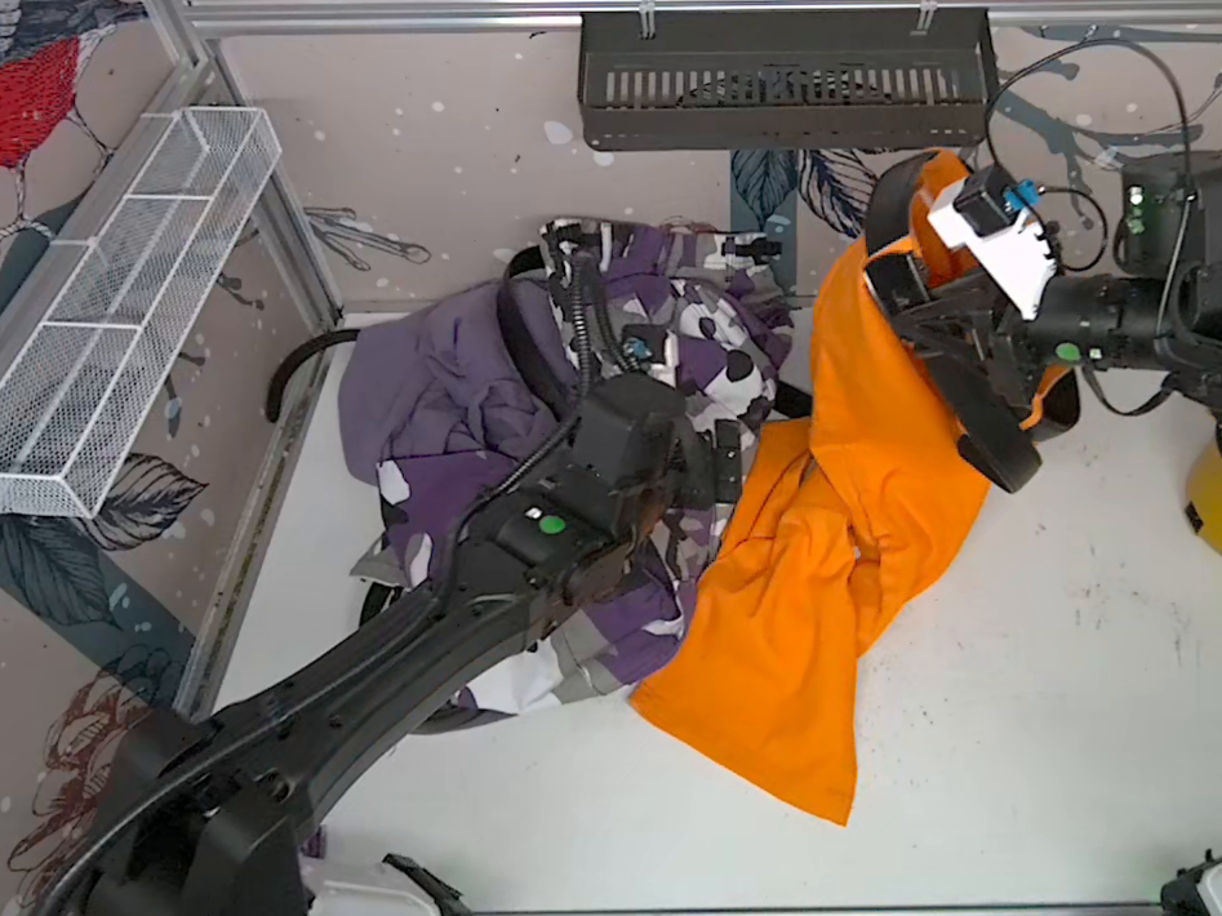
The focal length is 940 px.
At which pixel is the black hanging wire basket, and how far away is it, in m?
(651, 80), 0.959 m
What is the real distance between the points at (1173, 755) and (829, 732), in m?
0.318
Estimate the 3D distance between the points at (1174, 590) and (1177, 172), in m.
0.615
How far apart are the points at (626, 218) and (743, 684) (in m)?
0.587
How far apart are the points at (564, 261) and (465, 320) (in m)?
0.131
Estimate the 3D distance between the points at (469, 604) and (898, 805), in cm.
50.2
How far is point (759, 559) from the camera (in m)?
0.959
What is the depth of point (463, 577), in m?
0.543
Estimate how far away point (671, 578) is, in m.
0.891
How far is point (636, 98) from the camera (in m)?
0.946
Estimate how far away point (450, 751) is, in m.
0.867
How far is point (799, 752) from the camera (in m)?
0.841
